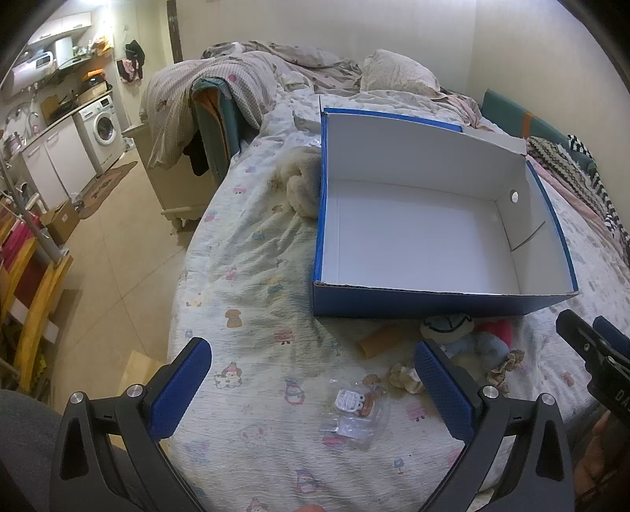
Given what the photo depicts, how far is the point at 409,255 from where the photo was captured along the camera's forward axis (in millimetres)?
308

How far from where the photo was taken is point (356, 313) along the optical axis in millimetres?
248

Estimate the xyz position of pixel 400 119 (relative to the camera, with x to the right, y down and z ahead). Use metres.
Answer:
(0.112, -0.188, 0.252)

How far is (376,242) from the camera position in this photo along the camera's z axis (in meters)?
0.319

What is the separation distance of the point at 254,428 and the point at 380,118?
1.225 feet

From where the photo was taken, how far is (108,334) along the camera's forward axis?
0.722m

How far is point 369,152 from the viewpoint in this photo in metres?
0.307

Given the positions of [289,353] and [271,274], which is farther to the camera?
[271,274]

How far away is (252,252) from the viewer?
331mm

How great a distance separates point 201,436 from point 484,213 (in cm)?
50.9

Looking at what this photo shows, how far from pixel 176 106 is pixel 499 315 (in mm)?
782

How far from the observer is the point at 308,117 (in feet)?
1.913

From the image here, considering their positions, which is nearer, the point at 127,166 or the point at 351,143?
the point at 351,143

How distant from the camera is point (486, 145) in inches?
9.92

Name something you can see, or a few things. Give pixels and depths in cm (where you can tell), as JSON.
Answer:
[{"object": "bed", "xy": [252, 276], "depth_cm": 30.6}, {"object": "small clear packet", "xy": [354, 410]}, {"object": "cream plush", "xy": [301, 185], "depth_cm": 34.2}, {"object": "blue box", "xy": [433, 303], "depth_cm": 19.8}]

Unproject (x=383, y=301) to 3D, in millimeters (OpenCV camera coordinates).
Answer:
(60, 28, 198)

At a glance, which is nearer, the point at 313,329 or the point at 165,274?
the point at 313,329

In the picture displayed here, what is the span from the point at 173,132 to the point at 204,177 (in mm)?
294
